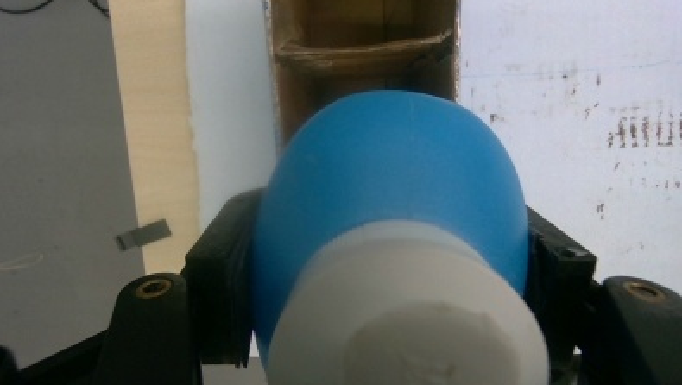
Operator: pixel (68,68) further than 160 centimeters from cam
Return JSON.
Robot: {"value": false}
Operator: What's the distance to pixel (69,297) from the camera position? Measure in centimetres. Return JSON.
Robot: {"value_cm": 115.6}
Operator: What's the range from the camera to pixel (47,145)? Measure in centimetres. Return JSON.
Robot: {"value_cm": 107.5}
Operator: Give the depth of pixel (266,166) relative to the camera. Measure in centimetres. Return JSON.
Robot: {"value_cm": 39.3}
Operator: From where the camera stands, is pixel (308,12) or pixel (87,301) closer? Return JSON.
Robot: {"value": "pixel (308,12)"}
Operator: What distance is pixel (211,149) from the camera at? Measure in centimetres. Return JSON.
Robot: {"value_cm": 39.3}
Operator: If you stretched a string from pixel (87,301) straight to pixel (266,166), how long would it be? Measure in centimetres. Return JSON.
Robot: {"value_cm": 111.6}
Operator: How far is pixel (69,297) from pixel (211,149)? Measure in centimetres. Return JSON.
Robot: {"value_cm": 111.5}
